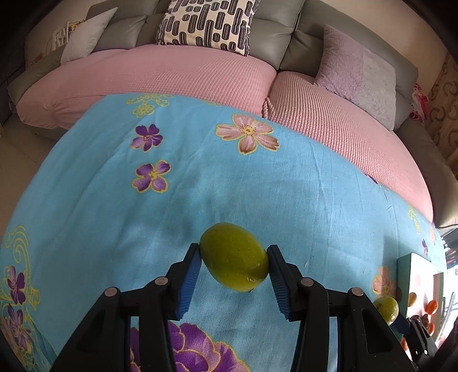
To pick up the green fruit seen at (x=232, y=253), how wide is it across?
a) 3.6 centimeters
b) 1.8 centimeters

a

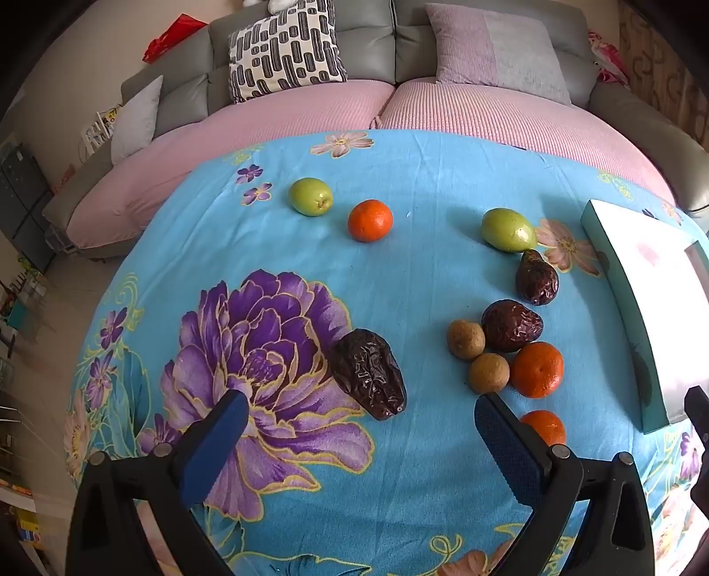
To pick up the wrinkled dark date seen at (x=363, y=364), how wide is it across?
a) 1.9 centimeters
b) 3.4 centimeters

b

